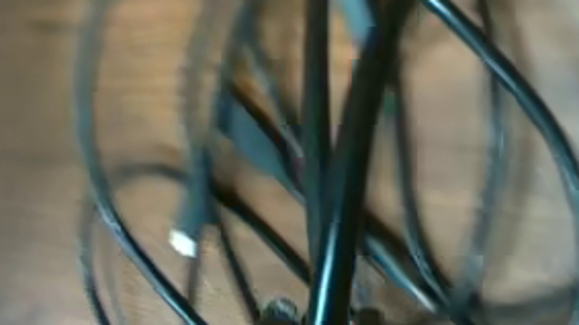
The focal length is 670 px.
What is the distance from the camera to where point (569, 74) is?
17.6 cm

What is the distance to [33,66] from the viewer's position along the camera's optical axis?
1.150 feet

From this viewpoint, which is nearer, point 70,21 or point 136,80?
point 136,80

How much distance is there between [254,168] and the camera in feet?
0.863

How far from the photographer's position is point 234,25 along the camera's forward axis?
25.1cm

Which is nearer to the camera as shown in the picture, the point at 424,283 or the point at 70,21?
the point at 424,283

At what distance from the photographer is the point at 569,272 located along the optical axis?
0.189 m

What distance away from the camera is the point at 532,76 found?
183mm

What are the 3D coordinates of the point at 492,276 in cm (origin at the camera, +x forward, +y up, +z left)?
(20.6, -3.5, -6.3)

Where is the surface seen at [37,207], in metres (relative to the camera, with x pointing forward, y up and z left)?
(0.376, -0.023, 0.135)

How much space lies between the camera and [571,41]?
0.173 metres

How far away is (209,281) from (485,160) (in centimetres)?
14.3

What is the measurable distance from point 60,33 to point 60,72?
0.064 feet

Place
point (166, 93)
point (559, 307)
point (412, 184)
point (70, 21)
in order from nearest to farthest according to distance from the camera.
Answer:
point (559, 307) < point (412, 184) < point (166, 93) < point (70, 21)

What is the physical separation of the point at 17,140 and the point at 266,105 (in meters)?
0.187

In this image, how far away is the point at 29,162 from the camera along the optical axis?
14.65 inches

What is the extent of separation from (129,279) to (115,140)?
0.223ft

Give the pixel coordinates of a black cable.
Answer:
(350,174)
